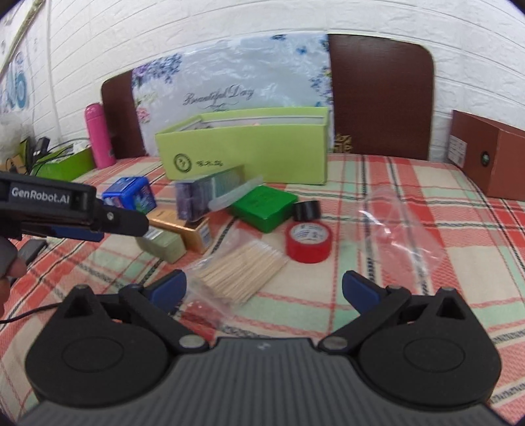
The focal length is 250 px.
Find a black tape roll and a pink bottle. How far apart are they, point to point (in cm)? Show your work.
Black tape roll: pixel (305, 210), depth ≈ 25.1 cm
Pink bottle: pixel (95, 119), depth ≈ 53.7 cm
Offset across the image ≈ 58.0 cm
Depth offset = 53.7 − 25.1 = 28.6 cm
Total distance = √(offset across the image² + depth offset²) = √(58.0² + 28.6²) = 64.7 cm
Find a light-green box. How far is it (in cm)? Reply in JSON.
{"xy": [279, 144], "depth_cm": 32.8}
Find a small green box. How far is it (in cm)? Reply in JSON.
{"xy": [265, 207], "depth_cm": 27.5}
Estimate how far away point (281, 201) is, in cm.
28.4
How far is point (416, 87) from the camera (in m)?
0.356
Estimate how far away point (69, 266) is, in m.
0.230
